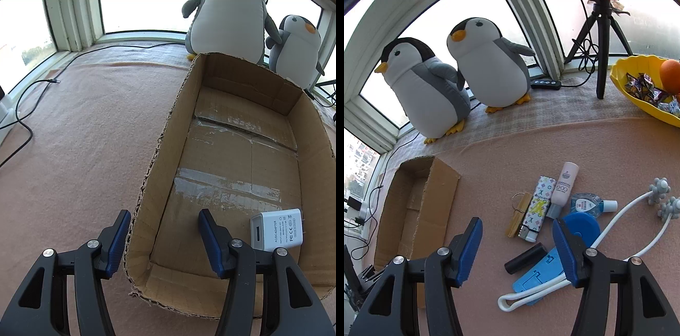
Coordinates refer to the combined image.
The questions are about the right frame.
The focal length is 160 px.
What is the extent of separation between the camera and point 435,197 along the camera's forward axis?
22.0 cm

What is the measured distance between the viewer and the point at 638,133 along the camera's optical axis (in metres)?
0.179

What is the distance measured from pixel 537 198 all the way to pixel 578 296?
0.423ft

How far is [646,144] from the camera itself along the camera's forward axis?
0.547 feet

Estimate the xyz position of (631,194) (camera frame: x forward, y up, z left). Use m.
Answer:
(0.151, -0.029, -0.144)

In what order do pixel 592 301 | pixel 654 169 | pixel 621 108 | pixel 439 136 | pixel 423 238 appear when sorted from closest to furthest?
pixel 592 301 < pixel 654 169 < pixel 423 238 < pixel 621 108 < pixel 439 136

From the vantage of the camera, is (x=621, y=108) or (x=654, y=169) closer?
(x=654, y=169)

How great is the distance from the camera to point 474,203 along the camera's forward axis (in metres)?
0.239

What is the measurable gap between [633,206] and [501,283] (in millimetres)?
188

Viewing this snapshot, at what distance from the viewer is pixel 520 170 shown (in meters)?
0.234

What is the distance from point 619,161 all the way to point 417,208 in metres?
0.368

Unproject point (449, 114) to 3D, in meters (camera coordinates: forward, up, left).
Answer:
(0.335, 0.126, 0.144)

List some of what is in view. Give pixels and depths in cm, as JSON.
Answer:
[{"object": "blue disc", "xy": [583, 227], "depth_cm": 14.0}]

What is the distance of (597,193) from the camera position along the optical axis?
17.2 cm

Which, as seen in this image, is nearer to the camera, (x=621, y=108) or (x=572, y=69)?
(x=621, y=108)

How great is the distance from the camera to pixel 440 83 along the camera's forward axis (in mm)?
292

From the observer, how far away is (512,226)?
18.3 centimetres

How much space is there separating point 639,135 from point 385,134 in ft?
2.734
